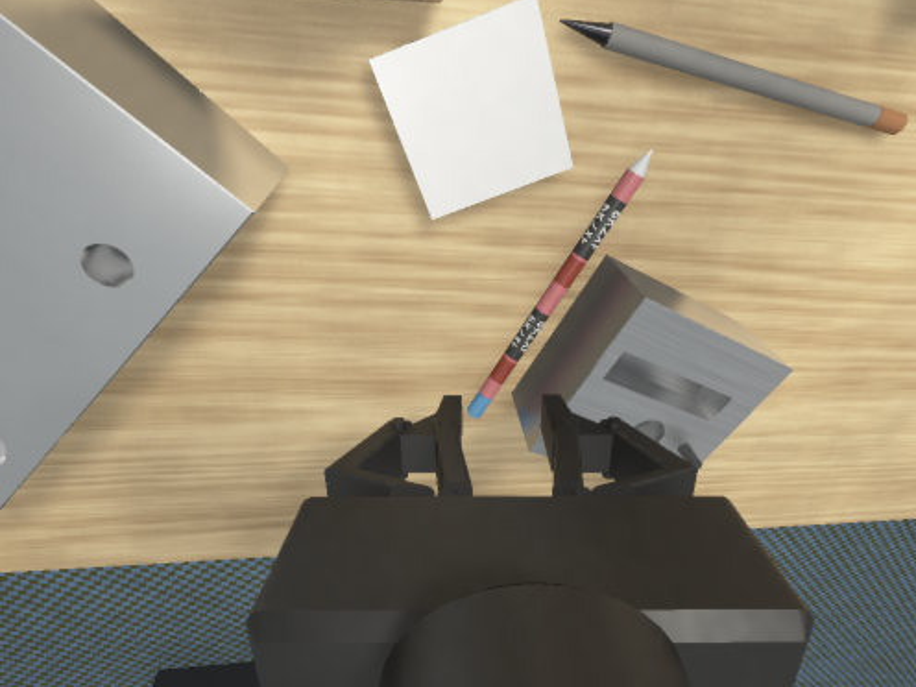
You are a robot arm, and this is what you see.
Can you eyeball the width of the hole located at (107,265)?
12 millimetres.
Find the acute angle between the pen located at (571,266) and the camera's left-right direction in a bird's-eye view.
62 degrees.
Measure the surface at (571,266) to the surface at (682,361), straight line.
54 millimetres.
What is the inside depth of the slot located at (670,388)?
15 millimetres.
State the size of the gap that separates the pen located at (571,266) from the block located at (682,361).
8 millimetres.
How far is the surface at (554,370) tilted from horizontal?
90 degrees.
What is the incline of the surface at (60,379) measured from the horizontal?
0 degrees.
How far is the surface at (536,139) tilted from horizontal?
0 degrees.
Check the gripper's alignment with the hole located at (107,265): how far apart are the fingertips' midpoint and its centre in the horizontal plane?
128 millimetres.
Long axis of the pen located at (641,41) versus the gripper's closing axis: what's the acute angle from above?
14 degrees.
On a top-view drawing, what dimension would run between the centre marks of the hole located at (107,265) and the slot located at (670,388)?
184 millimetres.
